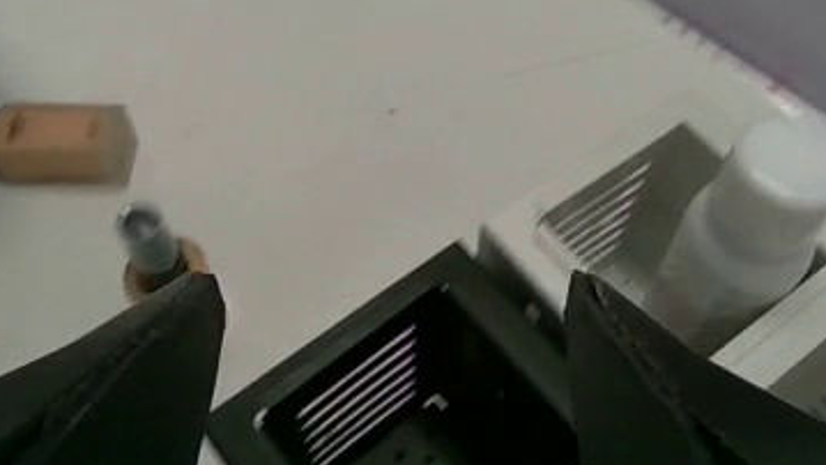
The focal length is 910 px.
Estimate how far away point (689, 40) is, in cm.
55.5
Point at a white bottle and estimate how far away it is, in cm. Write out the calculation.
Pixel: (744, 240)
Opposite edges: (698, 198), (801, 275)
Size in the image = √((801 − 698)² + (275 − 198)²) = 129 px
True size ≈ 4.1 cm
Depth = focal length × true size / size in the image = 910 × 4.1 / 129 = 28.9 cm
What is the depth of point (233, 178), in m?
0.485
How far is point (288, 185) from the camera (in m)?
0.482
